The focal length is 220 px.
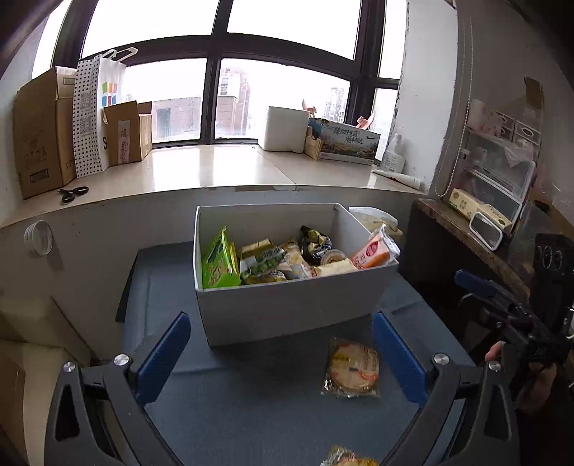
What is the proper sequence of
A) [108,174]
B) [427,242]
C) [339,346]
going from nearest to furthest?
[339,346] < [108,174] < [427,242]

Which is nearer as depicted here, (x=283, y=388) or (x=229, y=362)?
(x=283, y=388)

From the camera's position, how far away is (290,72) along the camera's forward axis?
30.62 inches

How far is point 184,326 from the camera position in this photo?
0.099 meters

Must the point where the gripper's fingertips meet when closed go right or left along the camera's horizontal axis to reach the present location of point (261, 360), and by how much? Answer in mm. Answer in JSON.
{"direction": "left", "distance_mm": 29}

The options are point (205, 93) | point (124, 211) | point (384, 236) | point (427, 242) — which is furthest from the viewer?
point (427, 242)

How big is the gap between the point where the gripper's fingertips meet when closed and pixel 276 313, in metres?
0.151

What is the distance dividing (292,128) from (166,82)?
58.3 centimetres

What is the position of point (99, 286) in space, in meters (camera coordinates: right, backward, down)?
(-0.494, -0.435, 0.103)

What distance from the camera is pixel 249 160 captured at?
64.1 cm

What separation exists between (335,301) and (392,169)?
0.707m

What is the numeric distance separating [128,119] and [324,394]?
84.0cm

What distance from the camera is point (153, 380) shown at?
6.4 centimetres

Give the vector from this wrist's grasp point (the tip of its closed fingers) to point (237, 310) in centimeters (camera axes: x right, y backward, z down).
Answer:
(-5.3, -11.7, 3.7)

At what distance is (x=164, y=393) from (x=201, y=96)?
992 mm

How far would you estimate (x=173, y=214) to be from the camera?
425mm

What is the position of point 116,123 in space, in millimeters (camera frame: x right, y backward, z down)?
(-528, -462, -398)

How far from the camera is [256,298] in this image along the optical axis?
0.244 meters

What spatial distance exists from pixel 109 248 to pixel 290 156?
2.113 feet

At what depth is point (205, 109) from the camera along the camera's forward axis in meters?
0.749

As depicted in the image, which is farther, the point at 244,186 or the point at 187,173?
the point at 187,173

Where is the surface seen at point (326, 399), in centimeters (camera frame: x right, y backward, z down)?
(5.8, -23.7, 19.9)

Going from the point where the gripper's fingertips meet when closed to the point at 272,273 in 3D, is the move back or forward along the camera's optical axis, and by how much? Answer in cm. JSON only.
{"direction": "forward", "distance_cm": 15.3}

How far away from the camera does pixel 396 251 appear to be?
0.304 meters

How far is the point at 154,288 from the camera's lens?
350 millimetres

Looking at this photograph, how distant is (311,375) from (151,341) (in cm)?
25.4
